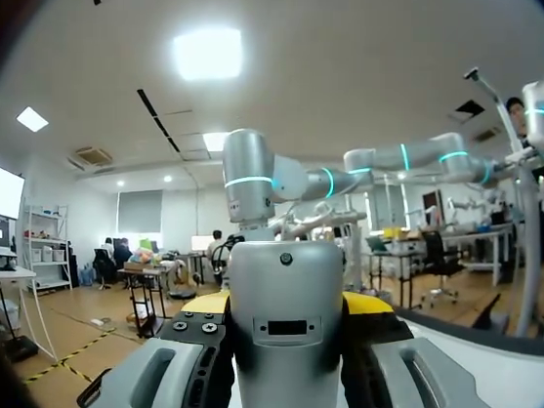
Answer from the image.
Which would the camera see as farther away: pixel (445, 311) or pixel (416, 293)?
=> Pixel (416, 293).
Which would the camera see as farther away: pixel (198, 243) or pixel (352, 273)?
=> Pixel (198, 243).
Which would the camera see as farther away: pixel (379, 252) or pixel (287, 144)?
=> Pixel (287, 144).
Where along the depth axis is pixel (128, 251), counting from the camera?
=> 4.01 metres.
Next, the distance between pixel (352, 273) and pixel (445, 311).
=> 1.24 metres.
